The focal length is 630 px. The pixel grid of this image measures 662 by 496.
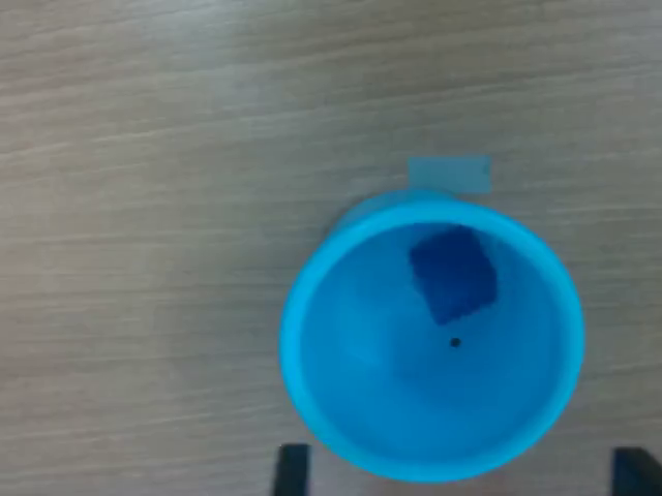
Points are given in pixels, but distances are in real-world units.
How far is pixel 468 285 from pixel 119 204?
154 millimetres

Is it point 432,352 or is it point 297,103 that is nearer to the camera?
point 297,103

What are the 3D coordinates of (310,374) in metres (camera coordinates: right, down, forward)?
(-0.007, 0.044, 0.221)

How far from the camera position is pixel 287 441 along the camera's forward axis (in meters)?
0.302

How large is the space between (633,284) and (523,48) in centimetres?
11.3

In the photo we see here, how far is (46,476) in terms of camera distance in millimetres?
311

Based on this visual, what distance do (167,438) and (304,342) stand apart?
0.410 ft

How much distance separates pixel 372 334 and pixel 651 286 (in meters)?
0.122

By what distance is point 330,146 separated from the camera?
0.864 ft

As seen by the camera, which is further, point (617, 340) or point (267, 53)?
point (617, 340)

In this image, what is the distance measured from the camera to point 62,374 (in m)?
0.295

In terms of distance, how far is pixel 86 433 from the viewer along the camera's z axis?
0.304 m

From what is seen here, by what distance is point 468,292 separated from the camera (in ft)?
0.895

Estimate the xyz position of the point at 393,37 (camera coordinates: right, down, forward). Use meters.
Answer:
(0.025, -0.084, 0.251)

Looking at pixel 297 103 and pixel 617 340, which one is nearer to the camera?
pixel 297 103

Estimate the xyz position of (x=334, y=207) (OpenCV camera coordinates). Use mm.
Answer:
(2, -18, 271)

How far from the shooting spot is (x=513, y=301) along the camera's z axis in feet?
0.836

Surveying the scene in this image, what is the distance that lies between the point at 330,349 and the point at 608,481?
0.156 m

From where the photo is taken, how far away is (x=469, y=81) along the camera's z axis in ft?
0.838

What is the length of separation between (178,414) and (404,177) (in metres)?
0.153

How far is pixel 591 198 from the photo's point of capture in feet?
0.877
